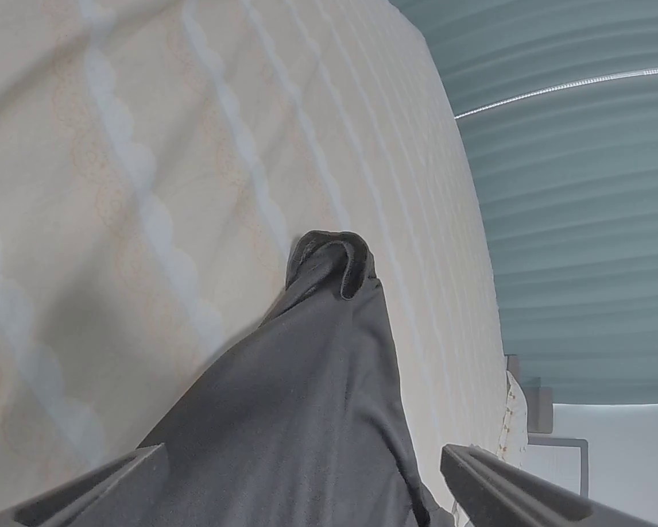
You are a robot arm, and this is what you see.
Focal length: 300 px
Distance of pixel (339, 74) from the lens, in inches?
12.3 in
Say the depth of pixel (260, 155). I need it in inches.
7.6 in
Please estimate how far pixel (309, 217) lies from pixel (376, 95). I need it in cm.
27.4 cm
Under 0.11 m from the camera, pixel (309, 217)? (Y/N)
N
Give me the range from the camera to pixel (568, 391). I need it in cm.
143.6 cm
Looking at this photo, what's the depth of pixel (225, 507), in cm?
11.5 cm
